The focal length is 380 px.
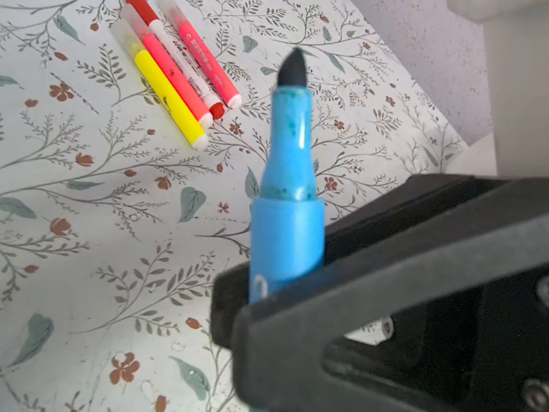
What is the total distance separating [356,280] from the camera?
6.6 cm

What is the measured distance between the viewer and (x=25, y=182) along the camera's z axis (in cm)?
25.1

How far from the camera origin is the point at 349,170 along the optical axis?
40.6 cm

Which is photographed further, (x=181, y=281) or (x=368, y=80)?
(x=368, y=80)

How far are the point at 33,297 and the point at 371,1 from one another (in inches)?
26.00

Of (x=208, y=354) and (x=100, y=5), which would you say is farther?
(x=100, y=5)

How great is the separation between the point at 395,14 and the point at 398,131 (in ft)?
0.856

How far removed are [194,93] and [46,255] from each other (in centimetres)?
17.5

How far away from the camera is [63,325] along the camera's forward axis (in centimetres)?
21.8

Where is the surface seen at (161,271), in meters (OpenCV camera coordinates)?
(-0.077, 0.042, 0.260)

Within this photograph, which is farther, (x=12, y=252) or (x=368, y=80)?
(x=368, y=80)

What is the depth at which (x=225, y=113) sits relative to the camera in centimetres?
36.6

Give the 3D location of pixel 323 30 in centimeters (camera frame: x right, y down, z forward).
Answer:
(6.9, -22.9, 54.1)

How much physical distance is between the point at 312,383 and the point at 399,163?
42.4 centimetres

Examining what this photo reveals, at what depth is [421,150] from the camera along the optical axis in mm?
495

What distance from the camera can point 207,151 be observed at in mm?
333

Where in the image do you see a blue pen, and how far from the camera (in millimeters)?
[285,242], 72 millimeters

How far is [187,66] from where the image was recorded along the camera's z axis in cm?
35.3
